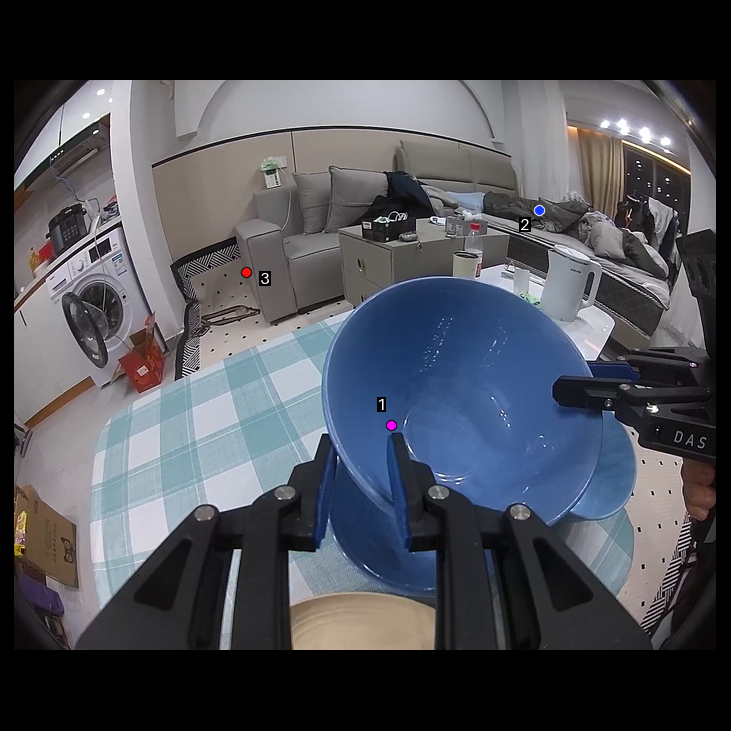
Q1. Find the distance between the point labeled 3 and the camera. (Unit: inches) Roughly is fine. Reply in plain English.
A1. About 63 inches.

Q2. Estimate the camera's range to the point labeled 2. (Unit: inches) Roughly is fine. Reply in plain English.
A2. Roughly 57 inches.

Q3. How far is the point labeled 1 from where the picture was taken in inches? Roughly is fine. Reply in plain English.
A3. I'd estimate 7 inches.

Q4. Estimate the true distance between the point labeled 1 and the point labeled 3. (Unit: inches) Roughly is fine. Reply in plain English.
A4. roughly 70 inches

